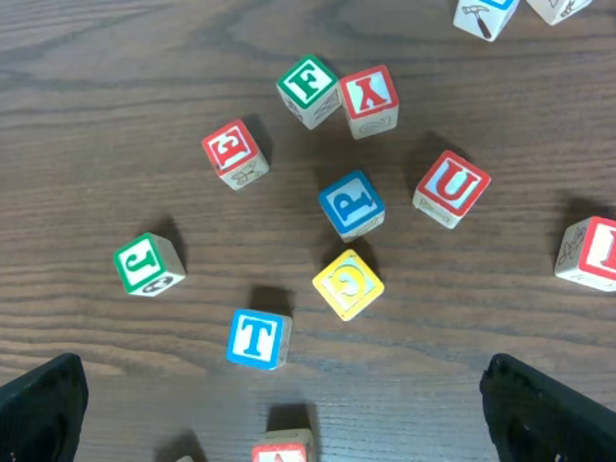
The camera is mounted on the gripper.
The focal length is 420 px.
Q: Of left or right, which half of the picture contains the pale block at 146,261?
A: Left.
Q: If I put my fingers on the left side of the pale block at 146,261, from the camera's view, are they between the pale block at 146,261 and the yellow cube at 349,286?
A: No.
